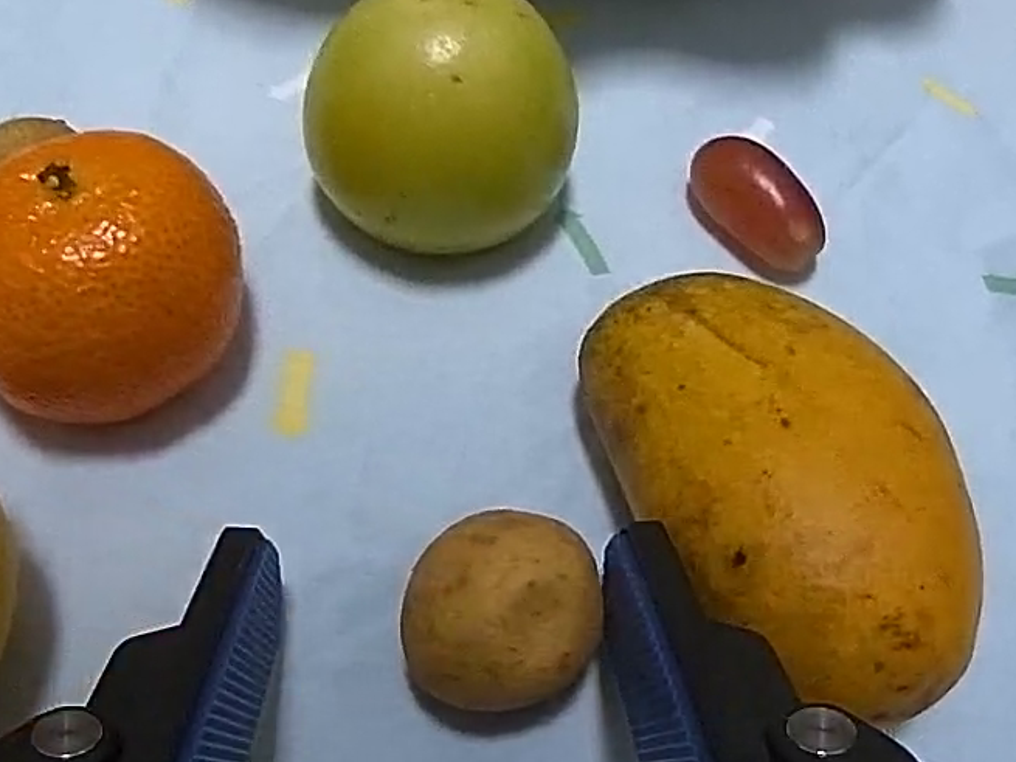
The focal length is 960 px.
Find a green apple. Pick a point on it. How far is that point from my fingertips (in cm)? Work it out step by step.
Where the fingertips would meet: pixel (446, 564), depth ≈ 12.9 cm
Green apple: pixel (438, 95), depth ≈ 14.6 cm
Ahead = object depth − fingertip depth = 14.6 − 12.9 = 1.7 cm
Right of the fingertips ≈ -0.1 cm
Down from the fingertips ≈ -6.8 cm
Total distance = √(ahead² + right² + down²) = √(1.7² + (-0.1)² + (-6.8)²) = 7.0 cm
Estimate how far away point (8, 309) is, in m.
0.126
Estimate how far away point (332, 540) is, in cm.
13.8
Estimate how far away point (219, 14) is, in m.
0.214
